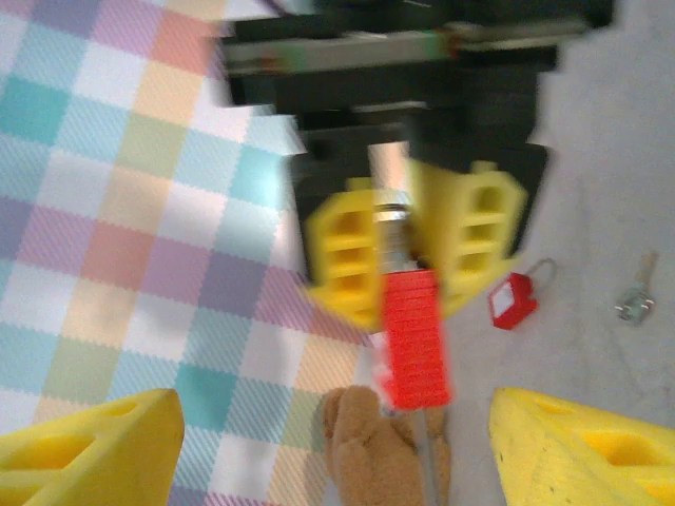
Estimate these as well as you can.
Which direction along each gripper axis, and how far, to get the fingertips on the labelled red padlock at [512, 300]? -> Right 17.1 cm / down 14.0 cm / forward 26.5 cm
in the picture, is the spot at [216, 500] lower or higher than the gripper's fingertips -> Lower
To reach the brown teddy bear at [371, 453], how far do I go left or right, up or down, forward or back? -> Right 4.4 cm / down 32.1 cm / forward 24.1 cm
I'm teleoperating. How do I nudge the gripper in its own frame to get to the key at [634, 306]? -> Right 21.0 cm / down 8.5 cm / forward 17.1 cm
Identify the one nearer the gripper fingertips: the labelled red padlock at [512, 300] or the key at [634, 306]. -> The key
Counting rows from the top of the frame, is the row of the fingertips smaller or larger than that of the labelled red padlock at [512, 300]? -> Larger
